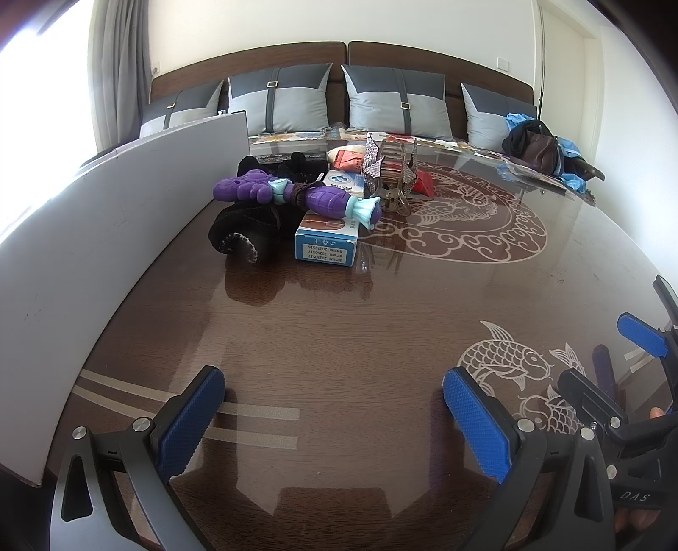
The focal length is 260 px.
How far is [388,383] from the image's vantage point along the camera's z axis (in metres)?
0.117

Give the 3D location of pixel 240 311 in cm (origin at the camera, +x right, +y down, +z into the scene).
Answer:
(-5.6, 1.1, 15.2)

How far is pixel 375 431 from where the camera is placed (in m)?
0.100

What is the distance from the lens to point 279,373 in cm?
12.2

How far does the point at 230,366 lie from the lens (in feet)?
0.406

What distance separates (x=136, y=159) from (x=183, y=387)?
7.01 inches

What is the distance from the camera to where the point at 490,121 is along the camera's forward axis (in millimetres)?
1040

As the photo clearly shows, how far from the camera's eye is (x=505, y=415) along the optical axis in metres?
0.066

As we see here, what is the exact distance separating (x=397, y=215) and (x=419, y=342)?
0.153 metres

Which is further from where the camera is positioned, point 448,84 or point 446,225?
point 448,84

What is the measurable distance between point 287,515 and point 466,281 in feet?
0.587

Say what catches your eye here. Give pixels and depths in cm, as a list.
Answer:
- purple plastic toy (327, 201): 16.9 cm
- glossy dark wood desk (339, 322): 14.6 cm
- blue-and-white carton (326, 244): 17.0 cm

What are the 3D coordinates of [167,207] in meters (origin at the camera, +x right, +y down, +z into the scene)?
(-0.155, -0.081, 0.201)

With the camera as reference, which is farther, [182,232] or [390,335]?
[182,232]

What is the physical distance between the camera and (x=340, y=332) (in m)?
0.141

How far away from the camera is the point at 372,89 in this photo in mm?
1024

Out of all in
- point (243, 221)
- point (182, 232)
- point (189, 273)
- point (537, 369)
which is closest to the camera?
point (537, 369)

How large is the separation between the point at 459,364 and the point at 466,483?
63 mm
